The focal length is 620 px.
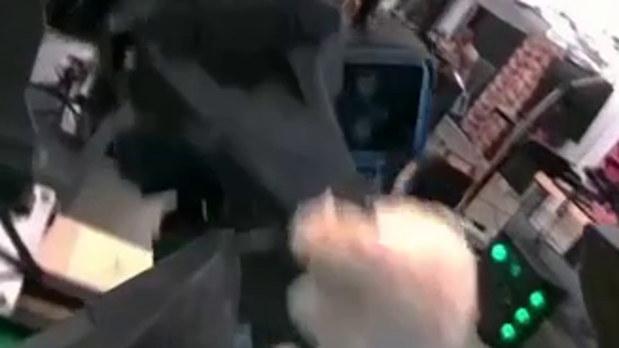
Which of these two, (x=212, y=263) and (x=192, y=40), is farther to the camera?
(x=192, y=40)

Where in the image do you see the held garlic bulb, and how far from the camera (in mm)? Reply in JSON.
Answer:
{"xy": [379, 280], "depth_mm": 124}

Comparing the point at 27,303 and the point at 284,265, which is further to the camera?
the point at 27,303

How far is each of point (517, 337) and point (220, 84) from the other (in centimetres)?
327.0

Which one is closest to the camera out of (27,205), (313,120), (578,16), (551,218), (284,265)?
(284,265)

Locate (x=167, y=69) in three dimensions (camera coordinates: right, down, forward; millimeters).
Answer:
(-37, -27, 161)

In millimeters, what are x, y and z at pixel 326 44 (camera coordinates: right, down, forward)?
(5, -37, 176)

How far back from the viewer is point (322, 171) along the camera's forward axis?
0.153m

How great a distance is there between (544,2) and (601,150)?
1.393 meters

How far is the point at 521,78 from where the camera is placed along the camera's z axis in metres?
3.564

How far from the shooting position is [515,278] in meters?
3.131

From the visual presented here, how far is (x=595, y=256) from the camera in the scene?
0.098 m

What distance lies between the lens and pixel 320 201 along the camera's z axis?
0.145 m

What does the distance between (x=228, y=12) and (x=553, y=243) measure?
10.805ft

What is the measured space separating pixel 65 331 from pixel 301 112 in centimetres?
10.2

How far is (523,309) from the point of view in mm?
3063

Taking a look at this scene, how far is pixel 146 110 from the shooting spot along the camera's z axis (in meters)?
0.164

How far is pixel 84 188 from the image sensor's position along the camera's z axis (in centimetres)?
208.0
